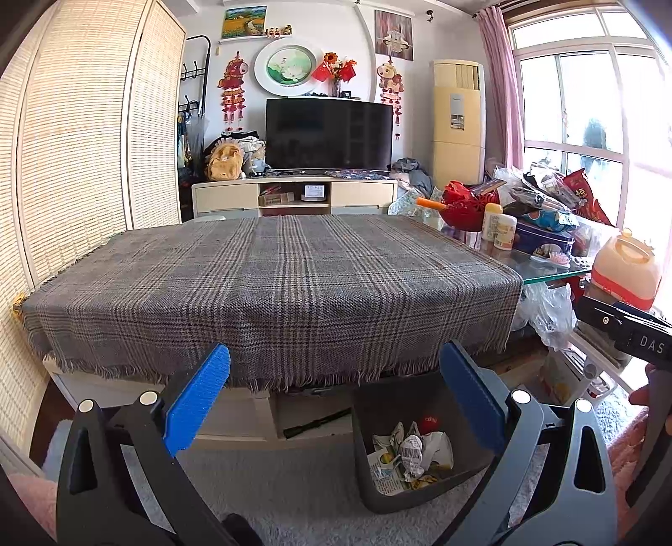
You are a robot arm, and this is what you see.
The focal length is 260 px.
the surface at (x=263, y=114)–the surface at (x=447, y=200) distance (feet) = 6.3
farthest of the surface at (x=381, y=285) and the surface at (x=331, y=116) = surface at (x=331, y=116)
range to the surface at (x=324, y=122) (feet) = 6.3
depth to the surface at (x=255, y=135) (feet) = 5.9
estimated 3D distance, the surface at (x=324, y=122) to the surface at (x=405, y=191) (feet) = 2.9
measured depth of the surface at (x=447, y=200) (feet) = 2.4
